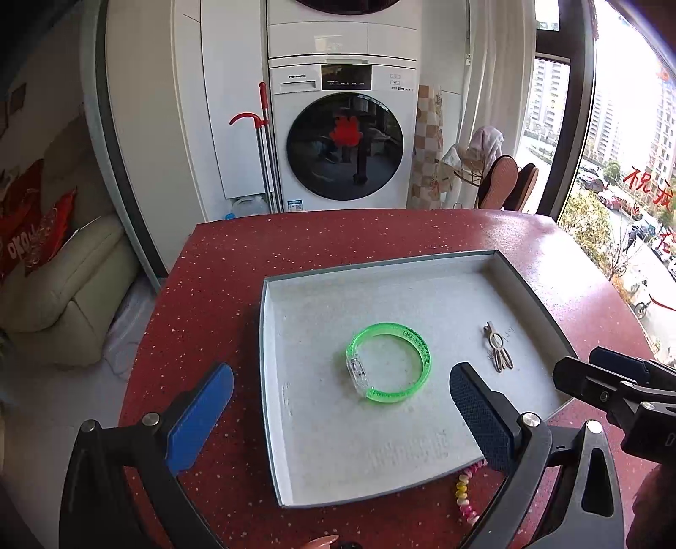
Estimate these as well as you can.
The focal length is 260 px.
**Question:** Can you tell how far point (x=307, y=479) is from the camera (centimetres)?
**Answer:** 15.4 centimetres.

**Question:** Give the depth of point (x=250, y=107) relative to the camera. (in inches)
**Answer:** 31.3 inches.

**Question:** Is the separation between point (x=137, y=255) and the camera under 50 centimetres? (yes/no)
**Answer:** No.

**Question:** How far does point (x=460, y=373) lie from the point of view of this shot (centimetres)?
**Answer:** 9.7 centimetres.

